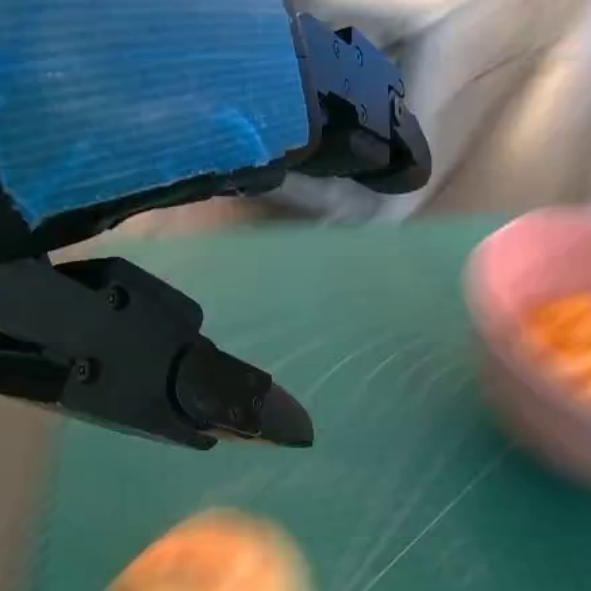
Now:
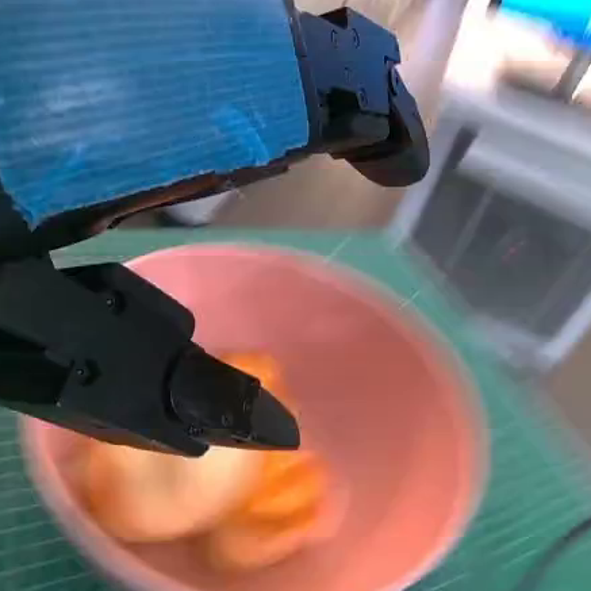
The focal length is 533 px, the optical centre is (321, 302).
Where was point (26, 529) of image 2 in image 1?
[437, 420]
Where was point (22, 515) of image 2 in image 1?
[431, 411]
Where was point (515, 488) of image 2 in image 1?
out of view
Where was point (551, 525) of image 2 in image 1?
out of view
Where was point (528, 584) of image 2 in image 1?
out of view
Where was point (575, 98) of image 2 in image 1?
out of view
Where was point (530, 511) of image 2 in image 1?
out of view
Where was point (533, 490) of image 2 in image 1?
out of view
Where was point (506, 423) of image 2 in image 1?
out of view
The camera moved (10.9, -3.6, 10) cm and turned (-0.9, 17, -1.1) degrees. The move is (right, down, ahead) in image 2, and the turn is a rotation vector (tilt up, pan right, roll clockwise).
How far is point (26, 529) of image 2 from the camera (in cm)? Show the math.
Match in image 1: (437, 420)
Lens distortion: small
With the camera's turn undone = (437, 420) rotated by (0.9, -17, 1.1) degrees = (275, 410)
Disparity in x = 275 - 26 = 249 px
Pixels from centre = 275 - 321 = -46 px
Depth = (focal length · move right - pixels from centre · move ahead) / disparity = (533 · 10.9 - (-46) · 10) / 249 = (5809.7 - (-460)) / 249 = 6269.7 / 249 = 25.2 cm
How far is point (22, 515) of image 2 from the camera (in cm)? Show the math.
Match in image 1: (431, 411)
Lens distortion: small
With the camera's turn undone = (431, 411) rotated by (0.9, -17, 1.1) degrees = (269, 401)
Disparity in x = 269 - 22 = 247 px
Pixels from centre = 269 - 321 = -52 px
Depth = (focal length · move right - pixels from centre · move ahead) / disparity = (533 · 10.9 - (-52) · 10) / 247 = (5809.7 - (-520)) / 247 = 6329.7 / 247 = 25.6 cm
